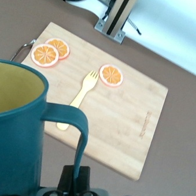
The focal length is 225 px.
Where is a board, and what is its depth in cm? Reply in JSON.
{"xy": [126, 126], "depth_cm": 48.2}
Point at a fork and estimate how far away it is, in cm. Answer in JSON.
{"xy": [80, 92], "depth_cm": 47.7}
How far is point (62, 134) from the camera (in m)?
0.437
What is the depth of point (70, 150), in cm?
44.6
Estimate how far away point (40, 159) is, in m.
0.129
